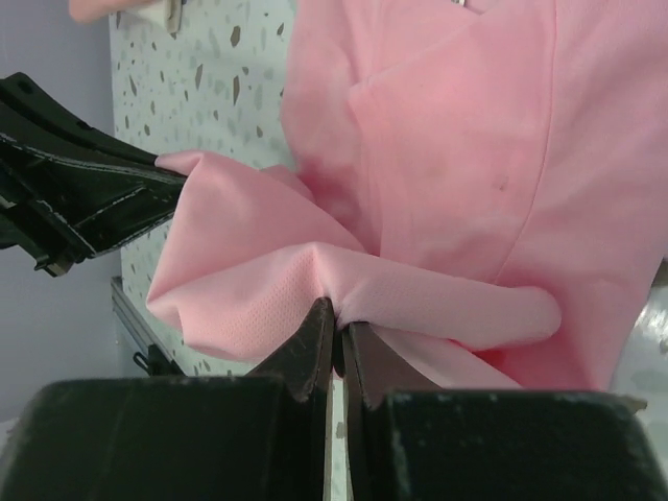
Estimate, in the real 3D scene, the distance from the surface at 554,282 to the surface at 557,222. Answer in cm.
My estimate is 2.8 cm.

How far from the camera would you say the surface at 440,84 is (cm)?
22.2 cm.

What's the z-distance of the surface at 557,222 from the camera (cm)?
19.2 cm or so.

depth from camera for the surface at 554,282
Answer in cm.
The depth is 19.4 cm.

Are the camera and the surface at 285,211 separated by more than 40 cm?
No

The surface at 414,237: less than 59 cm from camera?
Yes

